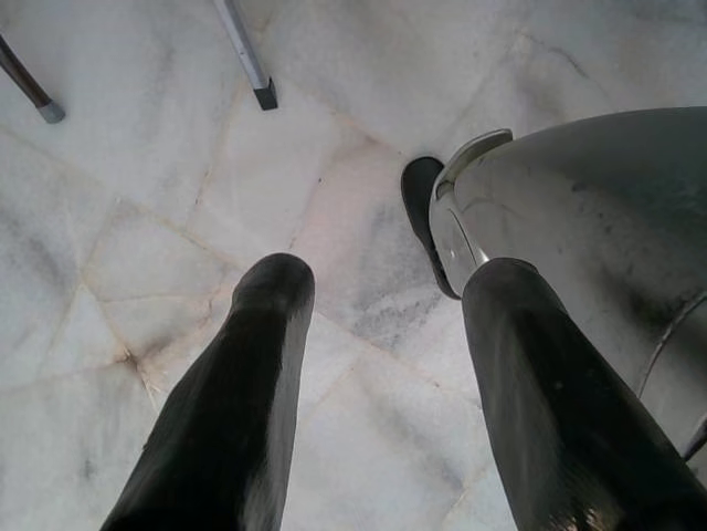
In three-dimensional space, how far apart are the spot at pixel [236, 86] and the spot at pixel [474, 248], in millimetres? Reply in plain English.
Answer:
Taking depth into account, the spot at pixel [236, 86] and the spot at pixel [474, 248] are 470 mm apart.
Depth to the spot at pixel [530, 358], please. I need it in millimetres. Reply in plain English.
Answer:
In camera coordinates, the spot at pixel [530, 358] has a depth of 69 mm.
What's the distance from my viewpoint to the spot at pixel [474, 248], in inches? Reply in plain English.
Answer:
The estimated depth of the spot at pixel [474, 248] from the camera is 7.9 in.
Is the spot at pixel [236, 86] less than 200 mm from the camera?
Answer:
nope
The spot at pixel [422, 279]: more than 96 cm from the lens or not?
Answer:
nope
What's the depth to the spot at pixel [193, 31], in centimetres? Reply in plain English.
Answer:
The spot at pixel [193, 31] appears at a camera distance of 55.5 cm.
